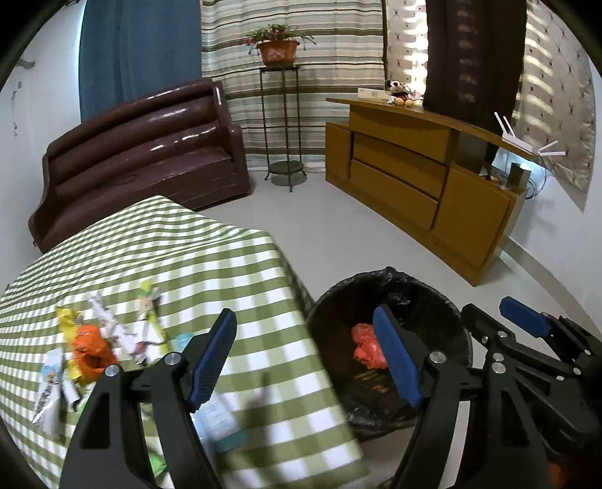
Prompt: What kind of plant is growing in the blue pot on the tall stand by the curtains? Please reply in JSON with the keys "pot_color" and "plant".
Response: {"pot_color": "terracotta orange-brown, not blue", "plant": "a leafy green potted plant with some pinkish-red parts; the exact kind isn't clear"}

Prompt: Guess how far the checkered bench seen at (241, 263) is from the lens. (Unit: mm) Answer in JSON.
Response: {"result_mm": 234}

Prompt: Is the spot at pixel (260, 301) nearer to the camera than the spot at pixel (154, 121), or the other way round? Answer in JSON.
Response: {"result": "spot at pixel (260, 301)"}

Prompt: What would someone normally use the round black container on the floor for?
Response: Holding trash

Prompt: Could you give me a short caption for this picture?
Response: Robot arms tidying up a living room

